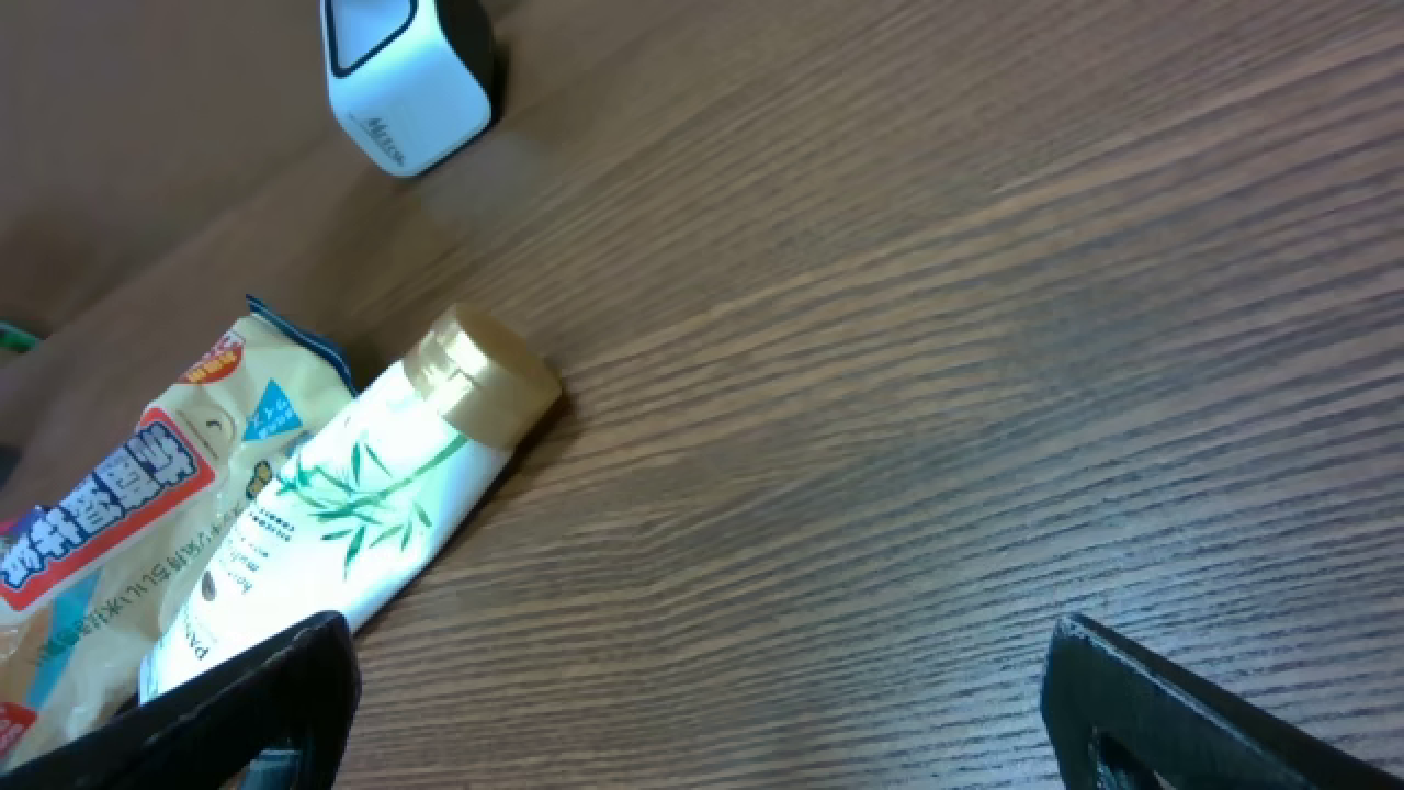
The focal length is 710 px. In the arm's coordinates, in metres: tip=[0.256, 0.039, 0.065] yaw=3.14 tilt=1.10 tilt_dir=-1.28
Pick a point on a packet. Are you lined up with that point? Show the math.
Packet: pixel (104, 556)
Spot straight below the gripper: (878, 735)
Gap right in the picture ≈ -0.305 m
Gap up in the picture ≈ 0.080 m
Picture right, in the arm's axes = (cos(yaw), sin(yaw)) = (cos(3.14), sin(3.14)) = (-1.000, 0.002)
Picture up, in the arm's axes = (-sin(yaw), cos(yaw)) = (-0.002, -1.000)
Move = gap right × picture right + gap up × picture up = -0.305 × (-1.000, 0.002) + 0.080 × (-0.002, -1.000) = (0.305, -0.081) m
New position = tip + move = (0.256, 0.039) + (0.305, -0.081) = (0.561, -0.042) m
Length of the move = √(0.305² + (-0.081)²) = 0.316 m
Lined up (within 0.02 m)? 0.316 ≥ 0.02, so no
